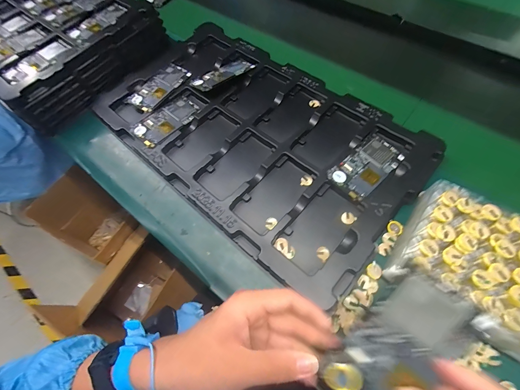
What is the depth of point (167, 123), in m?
0.46
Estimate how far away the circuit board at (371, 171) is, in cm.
39.2
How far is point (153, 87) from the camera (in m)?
0.50
